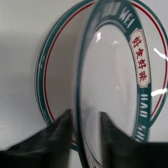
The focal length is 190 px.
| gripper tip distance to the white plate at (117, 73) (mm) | 118 |
